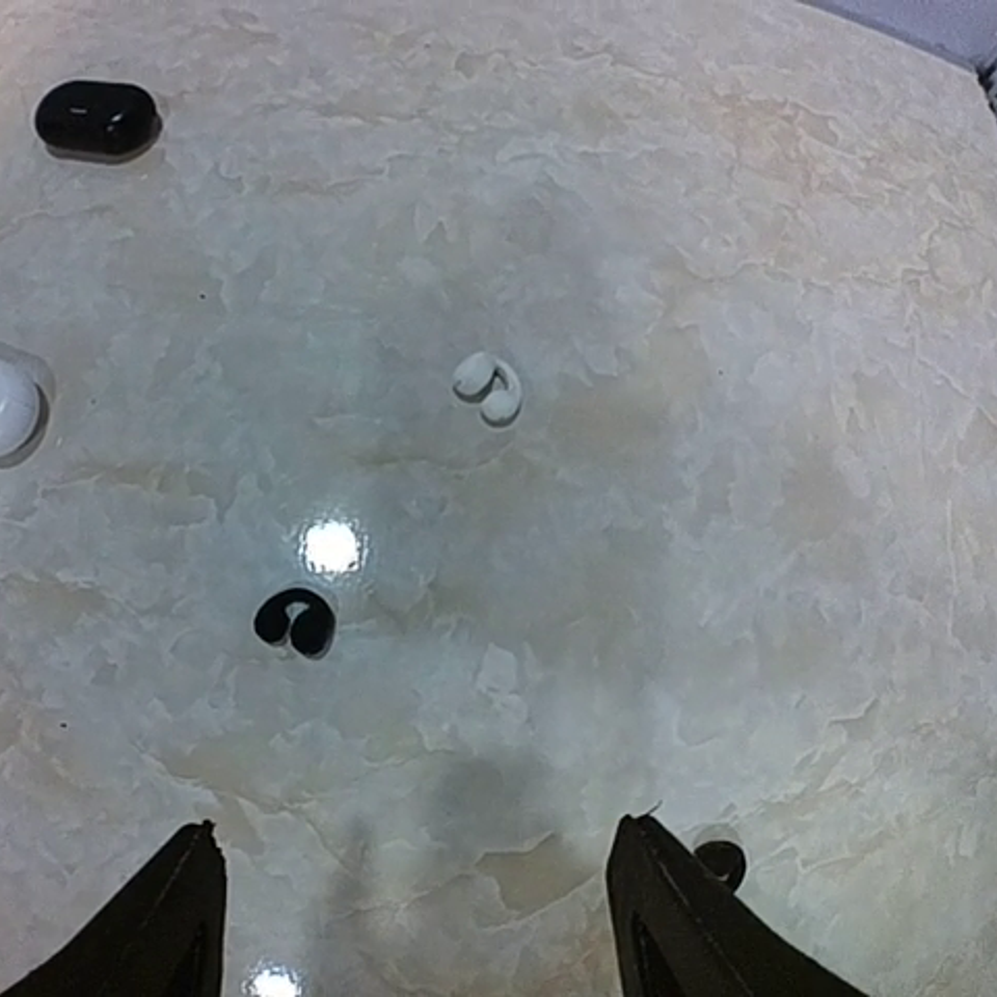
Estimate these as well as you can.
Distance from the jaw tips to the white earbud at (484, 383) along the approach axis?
The white earbud at (484, 383) lies ahead of the gripper tips, along the gripper axis, by 203 millimetres.
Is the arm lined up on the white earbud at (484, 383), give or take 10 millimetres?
No
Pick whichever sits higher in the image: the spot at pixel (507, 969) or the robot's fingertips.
In the image, the robot's fingertips appear higher than the spot at pixel (507, 969).
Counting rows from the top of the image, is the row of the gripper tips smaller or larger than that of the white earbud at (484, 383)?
The row number is larger for the gripper tips.
